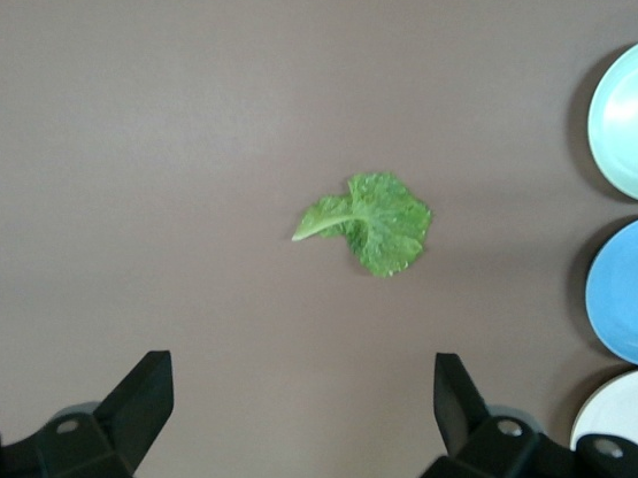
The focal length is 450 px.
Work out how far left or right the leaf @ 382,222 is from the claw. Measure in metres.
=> 0.073 metres to the right
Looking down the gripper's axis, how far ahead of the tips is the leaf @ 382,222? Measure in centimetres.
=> about 39.3 centimetres
